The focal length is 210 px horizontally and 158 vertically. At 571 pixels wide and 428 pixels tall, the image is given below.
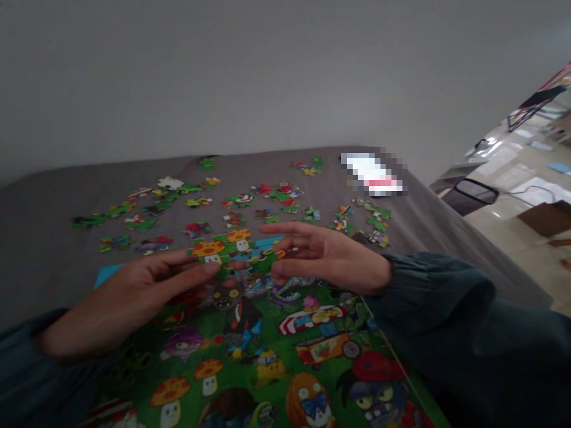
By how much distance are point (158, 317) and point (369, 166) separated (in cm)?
45.3

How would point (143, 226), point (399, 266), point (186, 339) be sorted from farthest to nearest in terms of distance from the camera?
point (143, 226) > point (186, 339) > point (399, 266)

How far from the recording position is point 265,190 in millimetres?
372

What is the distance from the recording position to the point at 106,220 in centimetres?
30.6

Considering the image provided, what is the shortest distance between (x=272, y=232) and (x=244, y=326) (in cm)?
13.3

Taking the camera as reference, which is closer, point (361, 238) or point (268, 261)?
point (268, 261)

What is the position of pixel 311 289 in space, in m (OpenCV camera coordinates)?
(0.032, 0.123, 0.254)

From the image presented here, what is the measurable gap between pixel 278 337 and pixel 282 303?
0.136 ft

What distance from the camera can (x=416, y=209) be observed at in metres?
0.361

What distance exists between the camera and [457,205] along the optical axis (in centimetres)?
116.7

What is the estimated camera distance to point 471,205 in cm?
111.0

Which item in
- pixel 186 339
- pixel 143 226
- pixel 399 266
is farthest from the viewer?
pixel 143 226

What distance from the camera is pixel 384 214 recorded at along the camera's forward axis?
0.349 metres

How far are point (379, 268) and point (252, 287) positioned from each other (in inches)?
5.97

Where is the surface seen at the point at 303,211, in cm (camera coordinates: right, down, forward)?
(3.0, -0.6, 34.4)

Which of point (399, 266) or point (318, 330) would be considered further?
point (318, 330)

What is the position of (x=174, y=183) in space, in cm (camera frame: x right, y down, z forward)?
(-18.2, -6.7, 35.6)

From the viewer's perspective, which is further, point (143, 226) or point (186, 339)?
point (143, 226)

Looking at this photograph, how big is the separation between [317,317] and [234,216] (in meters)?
0.211

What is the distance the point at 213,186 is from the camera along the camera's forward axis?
0.368 meters

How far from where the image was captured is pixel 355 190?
1.268 ft

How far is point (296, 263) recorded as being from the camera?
18.9 cm

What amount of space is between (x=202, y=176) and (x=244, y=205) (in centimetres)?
11.5
